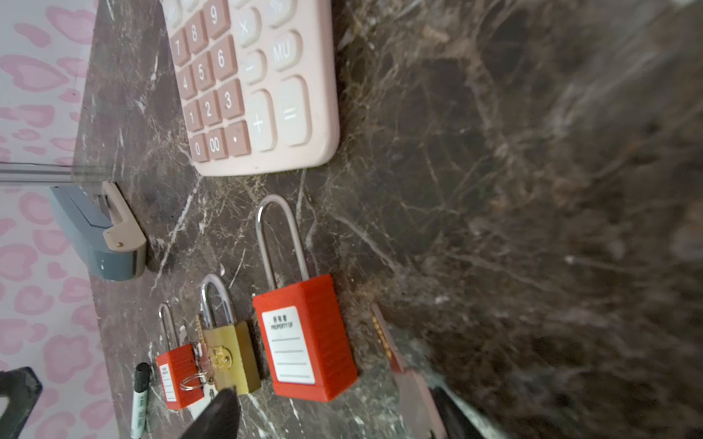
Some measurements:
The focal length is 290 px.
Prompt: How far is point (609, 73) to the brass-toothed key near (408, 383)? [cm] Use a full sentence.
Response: In the real scene, point (609, 73) and the brass-toothed key near (408, 383) are separated by 9.2cm, point to point.

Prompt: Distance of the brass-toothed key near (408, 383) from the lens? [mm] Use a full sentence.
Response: From the viewpoint of this photo, the brass-toothed key near (408, 383) is 94mm away.

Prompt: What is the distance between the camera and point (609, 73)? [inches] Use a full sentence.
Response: In camera coordinates, point (609, 73) has a depth of 2.9in.

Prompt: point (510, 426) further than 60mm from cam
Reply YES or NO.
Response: YES

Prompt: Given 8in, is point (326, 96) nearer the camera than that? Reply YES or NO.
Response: YES

